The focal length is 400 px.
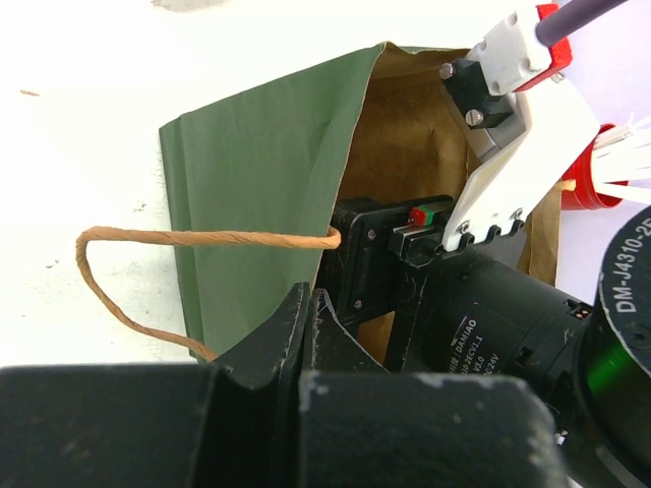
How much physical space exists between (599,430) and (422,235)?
0.08 metres

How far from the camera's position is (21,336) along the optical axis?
0.986 ft

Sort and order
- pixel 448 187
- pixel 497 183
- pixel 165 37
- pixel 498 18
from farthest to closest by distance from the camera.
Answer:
pixel 498 18 → pixel 165 37 → pixel 448 187 → pixel 497 183

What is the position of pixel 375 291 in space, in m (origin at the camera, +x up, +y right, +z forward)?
(-0.017, 0.021, 0.161)

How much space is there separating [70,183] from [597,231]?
721 mm

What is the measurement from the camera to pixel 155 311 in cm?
35.3

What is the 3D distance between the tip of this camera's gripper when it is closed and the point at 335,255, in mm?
17

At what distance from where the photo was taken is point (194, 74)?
361mm

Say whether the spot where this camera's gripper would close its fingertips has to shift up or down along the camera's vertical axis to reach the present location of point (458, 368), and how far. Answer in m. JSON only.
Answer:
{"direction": "down", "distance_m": 0.028}

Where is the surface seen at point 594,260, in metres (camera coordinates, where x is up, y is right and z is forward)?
(-0.020, 0.441, 0.643)

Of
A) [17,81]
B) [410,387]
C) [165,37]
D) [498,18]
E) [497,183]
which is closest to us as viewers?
[410,387]

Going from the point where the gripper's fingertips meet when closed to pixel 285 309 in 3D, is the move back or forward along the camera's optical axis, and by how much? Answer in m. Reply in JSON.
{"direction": "back", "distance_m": 0.034}

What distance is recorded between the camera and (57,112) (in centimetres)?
30.7

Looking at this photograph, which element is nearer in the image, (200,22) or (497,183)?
(497,183)

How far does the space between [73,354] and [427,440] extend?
365 mm

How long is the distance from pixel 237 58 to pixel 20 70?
17.5cm

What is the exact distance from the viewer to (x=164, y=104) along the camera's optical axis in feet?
1.14

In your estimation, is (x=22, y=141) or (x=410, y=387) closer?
(x=410, y=387)

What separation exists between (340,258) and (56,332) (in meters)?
0.28

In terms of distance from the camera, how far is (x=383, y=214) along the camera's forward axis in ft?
0.49

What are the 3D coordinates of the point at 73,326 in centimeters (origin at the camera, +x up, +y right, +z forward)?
(-6.3, -20.1, 31.9)

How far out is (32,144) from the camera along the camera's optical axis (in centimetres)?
29.9

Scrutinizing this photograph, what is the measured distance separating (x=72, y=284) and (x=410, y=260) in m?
0.29

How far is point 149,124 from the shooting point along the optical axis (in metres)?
0.34

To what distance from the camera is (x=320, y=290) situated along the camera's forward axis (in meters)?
0.14

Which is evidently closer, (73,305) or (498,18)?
(73,305)

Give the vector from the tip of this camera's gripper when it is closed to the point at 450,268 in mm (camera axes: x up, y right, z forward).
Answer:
(9, 54, 5)
